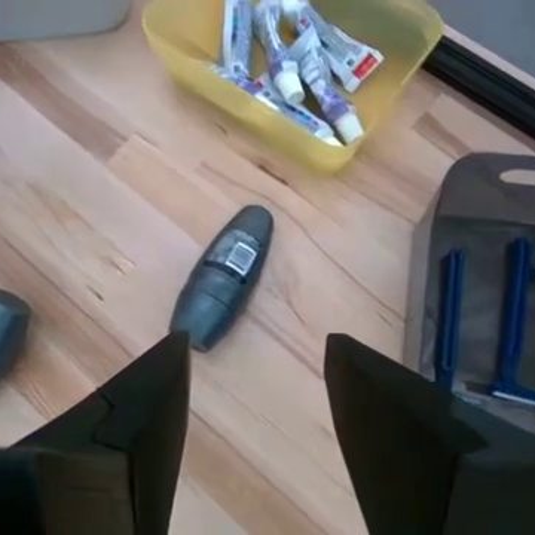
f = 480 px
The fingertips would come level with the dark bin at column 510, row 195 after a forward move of 0.231 m.
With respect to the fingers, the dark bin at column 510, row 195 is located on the right.
